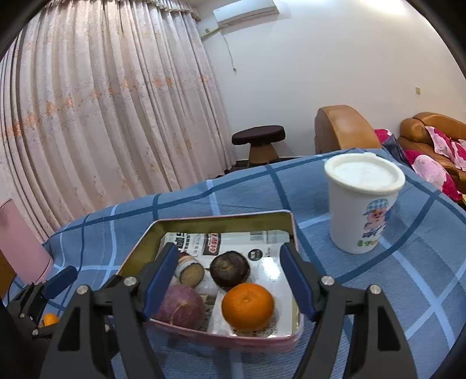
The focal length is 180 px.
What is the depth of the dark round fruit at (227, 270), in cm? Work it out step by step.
Actual span ≈ 4.2 cm
Opposite edges: (212, 279), (247, 260)
Apparent span = √((247 − 212)² + (279 − 260)²) = 40 px
Distance from the camera = focal length × actual span ÷ apparent span = 180 × 4.2 ÷ 40 = 18.9 cm
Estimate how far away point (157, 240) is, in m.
0.261
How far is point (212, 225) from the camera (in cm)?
24.3
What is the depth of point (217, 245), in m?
0.244
